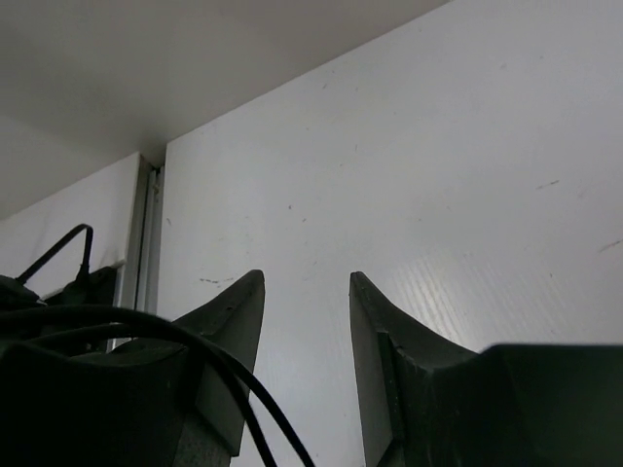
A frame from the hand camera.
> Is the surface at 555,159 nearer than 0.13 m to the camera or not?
No
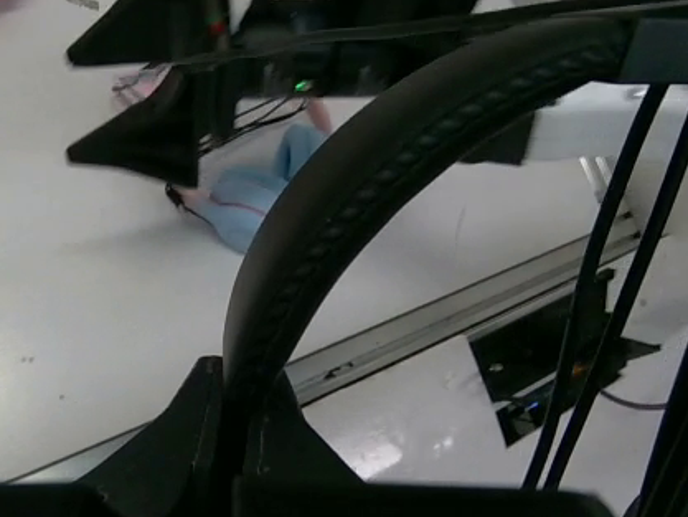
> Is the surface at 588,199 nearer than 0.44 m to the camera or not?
No
